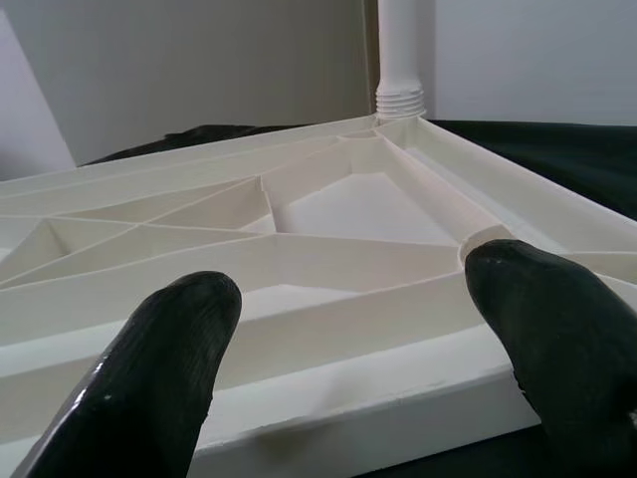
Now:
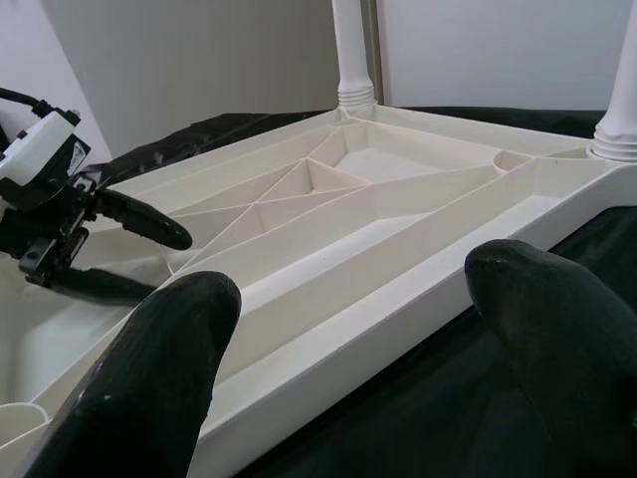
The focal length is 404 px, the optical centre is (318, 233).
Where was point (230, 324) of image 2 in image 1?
on the gripper
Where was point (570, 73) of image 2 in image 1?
out of view
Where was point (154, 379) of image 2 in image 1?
on the gripper
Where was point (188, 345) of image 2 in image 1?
on the gripper
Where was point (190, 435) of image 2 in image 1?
on the gripper
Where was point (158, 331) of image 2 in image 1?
on the gripper
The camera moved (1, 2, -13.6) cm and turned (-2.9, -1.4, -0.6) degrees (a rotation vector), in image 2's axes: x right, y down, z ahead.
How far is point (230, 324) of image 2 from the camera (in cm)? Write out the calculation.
In image 1: it moves with the camera, so can't triangulate
Depth by eye: about 9.4 cm
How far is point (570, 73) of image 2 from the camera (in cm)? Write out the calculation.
In image 1: out of view, so can't triangulate
Depth by eye: about 46.7 cm
